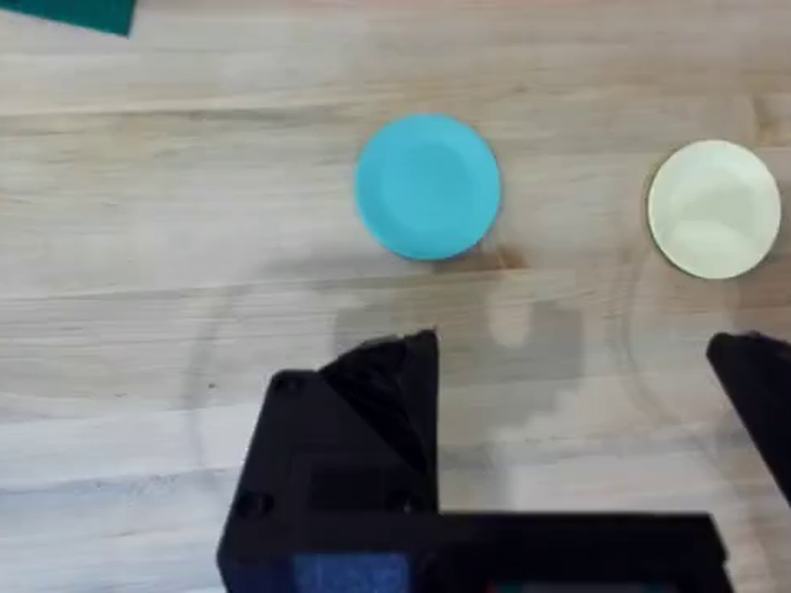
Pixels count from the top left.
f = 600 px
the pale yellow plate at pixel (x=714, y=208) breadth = 117 mm
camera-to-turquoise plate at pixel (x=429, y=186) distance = 474 mm
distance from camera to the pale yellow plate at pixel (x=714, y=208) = 500 mm
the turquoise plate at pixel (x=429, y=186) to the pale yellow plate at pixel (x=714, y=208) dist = 239 mm
